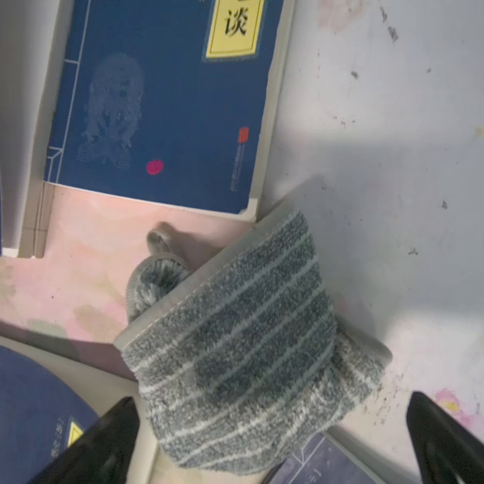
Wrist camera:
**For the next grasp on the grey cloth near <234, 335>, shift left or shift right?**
That's left.

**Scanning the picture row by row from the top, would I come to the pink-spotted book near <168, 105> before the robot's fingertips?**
Yes.

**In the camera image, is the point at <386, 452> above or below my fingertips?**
In the camera image, the point at <386, 452> is below the fingertips.

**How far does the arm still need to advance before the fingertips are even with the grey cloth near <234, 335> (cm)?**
3 cm or so.

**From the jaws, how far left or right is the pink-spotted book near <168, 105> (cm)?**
Around 6 cm left.

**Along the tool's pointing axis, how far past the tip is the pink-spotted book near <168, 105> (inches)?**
4 in ahead.

